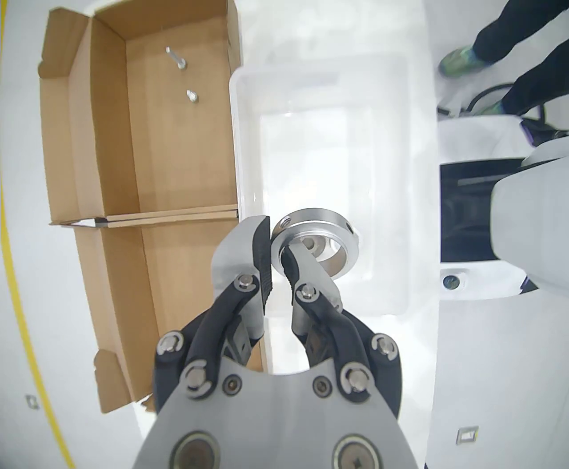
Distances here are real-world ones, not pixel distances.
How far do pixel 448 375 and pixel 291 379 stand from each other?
57.30 inches

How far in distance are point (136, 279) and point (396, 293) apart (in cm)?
43.9

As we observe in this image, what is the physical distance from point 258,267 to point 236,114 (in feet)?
0.710

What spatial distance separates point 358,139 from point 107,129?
38.9 cm

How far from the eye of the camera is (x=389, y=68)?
0.228m

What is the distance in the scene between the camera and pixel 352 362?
64mm

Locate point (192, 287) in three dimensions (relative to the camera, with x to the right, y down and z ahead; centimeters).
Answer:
(-15.2, 8.8, 37.4)

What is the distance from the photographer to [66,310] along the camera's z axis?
1.192 metres

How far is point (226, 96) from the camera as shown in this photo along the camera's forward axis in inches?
12.94

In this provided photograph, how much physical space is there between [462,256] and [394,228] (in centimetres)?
51.2

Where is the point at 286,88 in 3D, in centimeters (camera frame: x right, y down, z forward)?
(1.1, -19.5, 27.2)

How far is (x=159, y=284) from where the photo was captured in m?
0.384

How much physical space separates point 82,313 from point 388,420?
168.7 centimetres

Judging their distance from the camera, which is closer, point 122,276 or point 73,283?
point 122,276

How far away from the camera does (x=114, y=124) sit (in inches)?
12.81

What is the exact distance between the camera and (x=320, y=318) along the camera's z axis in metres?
0.079

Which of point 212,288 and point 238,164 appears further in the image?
point 212,288

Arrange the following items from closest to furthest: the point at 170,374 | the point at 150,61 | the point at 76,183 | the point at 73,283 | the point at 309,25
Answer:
the point at 170,374 < the point at 309,25 < the point at 150,61 < the point at 76,183 < the point at 73,283

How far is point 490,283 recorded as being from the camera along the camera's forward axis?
629 mm

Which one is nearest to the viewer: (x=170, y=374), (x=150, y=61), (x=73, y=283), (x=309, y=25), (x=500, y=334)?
(x=170, y=374)

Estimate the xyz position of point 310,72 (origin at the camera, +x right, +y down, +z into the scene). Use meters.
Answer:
(0.038, -0.194, 0.242)

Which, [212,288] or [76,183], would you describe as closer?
[212,288]

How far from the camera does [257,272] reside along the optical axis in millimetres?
96
